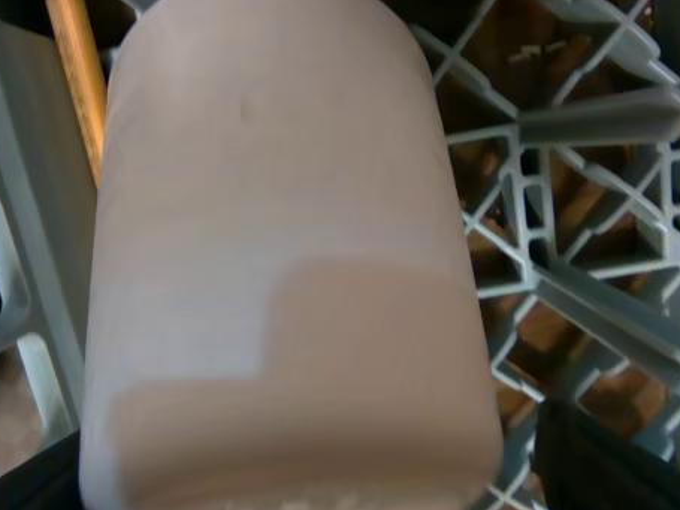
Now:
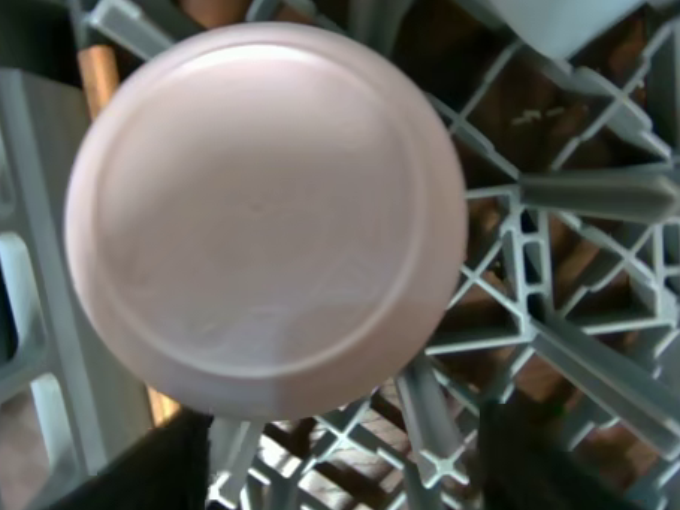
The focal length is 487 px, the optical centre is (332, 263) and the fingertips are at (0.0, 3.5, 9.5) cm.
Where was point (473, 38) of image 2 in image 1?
out of view
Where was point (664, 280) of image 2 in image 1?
[672, 219]
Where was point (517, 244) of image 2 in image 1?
[517, 187]
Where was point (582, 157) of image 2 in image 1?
[584, 91]
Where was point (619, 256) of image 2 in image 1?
[625, 195]
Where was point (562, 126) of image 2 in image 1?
[563, 61]
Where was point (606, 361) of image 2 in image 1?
[614, 302]
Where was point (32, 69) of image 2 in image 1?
out of view
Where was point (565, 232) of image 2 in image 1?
[568, 174]
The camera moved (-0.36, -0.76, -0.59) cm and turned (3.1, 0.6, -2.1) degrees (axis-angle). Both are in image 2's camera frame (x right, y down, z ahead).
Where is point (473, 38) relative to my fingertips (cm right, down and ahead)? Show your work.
Match in image 1: out of view, so can't triangulate
Depth ~ 17.2 cm
Right of the camera = (x - centre x) * depth / focal length = (473 - 332) * 17.2 / 487 = 5.0 cm
Down from the camera = (y - centre y) * depth / focal length = (38 - 263) * 17.2 / 487 = -7.9 cm
From the fingertips = (right, down, depth) - fingertips = (5.0, -7.9, 17.2) - (0.0, 3.5, 9.5) = (5.0, -11.4, 7.7) cm
Would closing now pinch that exact spot? no
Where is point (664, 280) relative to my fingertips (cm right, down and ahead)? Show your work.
Match in image 1: (672, 219)
Lens distortion: small
With the camera's turn undone = (672, 219) rotated by (-3.1, -0.6, 2.1) degrees = (664, 258)
Disparity in y = 258 - 280 = -22 px
Pixels from centre = 258 - 263 = -5 px
Depth = (focal length * move down - pixels from centre * move ahead) / disparity = (487 * (-0.76) - (-5) * (-0.59)) / (-22) = (-370.12 - 2.95) / (-22) = -373.07 / (-22) = 17.0 cm
Right of the camera = (x - centre x) * depth / focal length = (664 - 332) * 17.0 / 487 = 11.6 cm
Down from the camera = (y - centre y) * depth / focal length = (280 - 263) * 17.0 / 487 = 0.6 cm
From the fingertips = (right, down, depth) - fingertips = (11.6, 0.6, 17.0) - (0.0, 3.5, 9.5) = (11.6, -2.9, 7.5) cm
Would closing now pinch that exact spot? no
